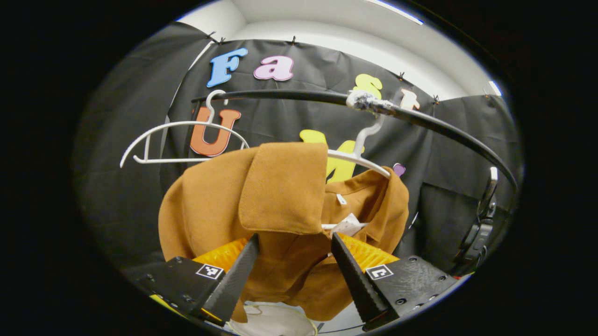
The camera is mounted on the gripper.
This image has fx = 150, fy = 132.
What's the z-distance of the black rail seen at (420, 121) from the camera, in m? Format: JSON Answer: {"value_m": 0.106}
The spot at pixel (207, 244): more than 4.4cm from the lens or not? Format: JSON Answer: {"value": true}
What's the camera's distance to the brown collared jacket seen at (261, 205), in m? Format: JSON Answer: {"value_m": 0.103}
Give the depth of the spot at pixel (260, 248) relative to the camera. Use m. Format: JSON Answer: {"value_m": 0.124}
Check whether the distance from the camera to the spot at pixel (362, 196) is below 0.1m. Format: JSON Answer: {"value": false}
